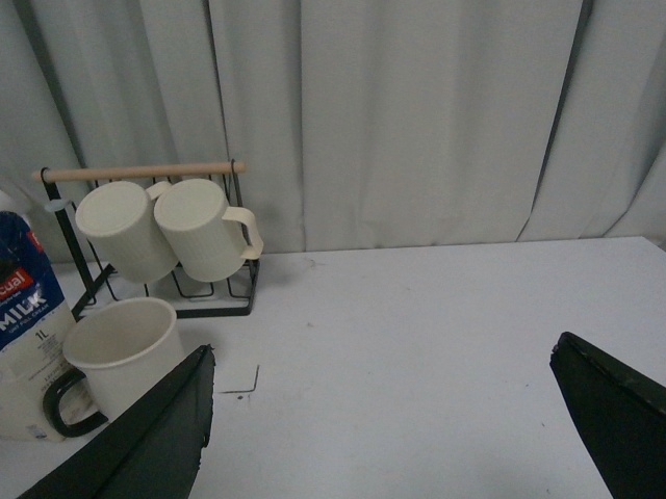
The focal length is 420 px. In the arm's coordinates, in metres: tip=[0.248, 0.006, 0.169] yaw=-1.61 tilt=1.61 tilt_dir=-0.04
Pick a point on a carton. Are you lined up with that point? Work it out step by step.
Carton: pixel (29, 334)
Going straight down, the gripper lands: below the image
Error right in the image ~ -0.257 m
Error up in the image ~ 0.184 m
Image right, in the arm's axes = (cos(yaw), sin(yaw)) = (cos(-1.61), sin(-1.61)) = (-0.039, -0.999)
Image up, in the arm's axes = (-sin(yaw), cos(yaw)) = (0.999, -0.039)
Move = error right * image right + error up * image up = -0.257 * (-0.039, -0.999) + 0.184 * (0.999, -0.039) = (0.194, 0.250) m
Target = tip + move = (0.248, 0.006) + (0.194, 0.250) = (0.442, 0.256) m
Length of the move = sqrt(0.194**2 + 0.250**2) = 0.316 m
Lined up (within 0.02 m)? 0.316 >= 0.02, so no
